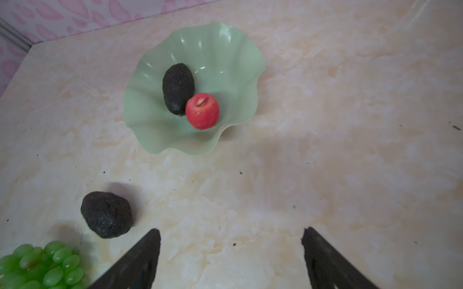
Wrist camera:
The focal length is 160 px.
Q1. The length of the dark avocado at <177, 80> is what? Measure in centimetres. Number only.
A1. 8.5

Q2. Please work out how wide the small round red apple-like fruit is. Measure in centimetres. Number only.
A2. 5.0

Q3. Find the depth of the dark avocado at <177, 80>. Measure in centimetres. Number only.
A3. 26.7

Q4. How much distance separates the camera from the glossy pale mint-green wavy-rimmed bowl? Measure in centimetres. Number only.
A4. 29.0

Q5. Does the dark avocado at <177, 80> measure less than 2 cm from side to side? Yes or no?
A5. No.

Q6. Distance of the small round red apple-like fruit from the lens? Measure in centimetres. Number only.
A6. 23.7

